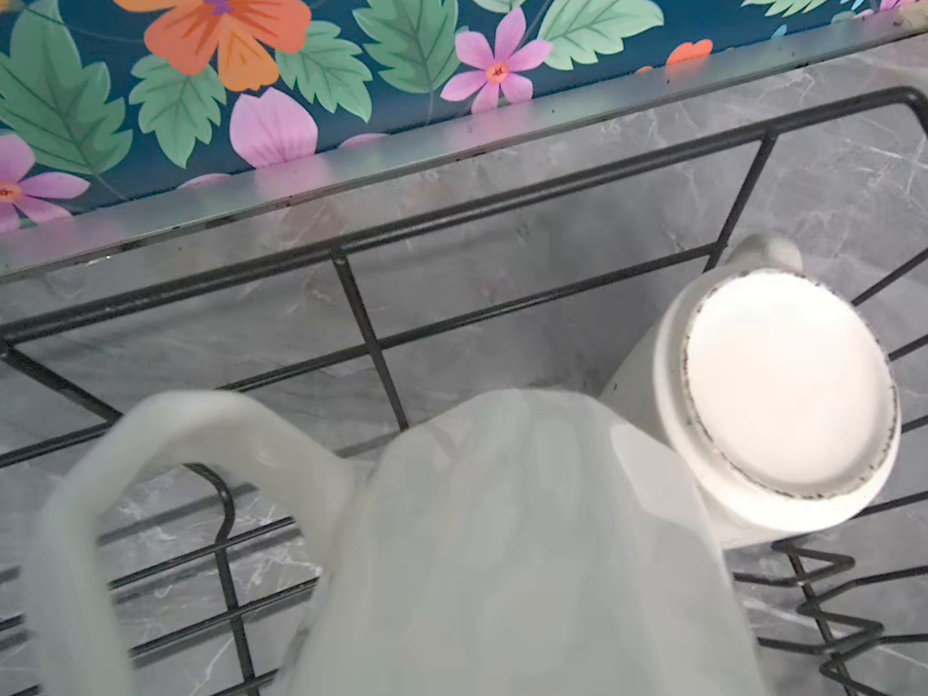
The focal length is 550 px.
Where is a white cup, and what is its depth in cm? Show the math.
Position in the image: (754, 380)
Edge pixels: (678, 295), (857, 512)
Size in pixels = √((857 − 678)² + (512 − 295)²) = 281 px
True size ≈ 7.3 cm
Distance from the camera = focal length × true size ÷ size in pixels = 550 × 7.3 ÷ 281 = 14.3 cm
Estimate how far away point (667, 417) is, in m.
0.145
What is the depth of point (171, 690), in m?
0.216
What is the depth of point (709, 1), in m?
0.308
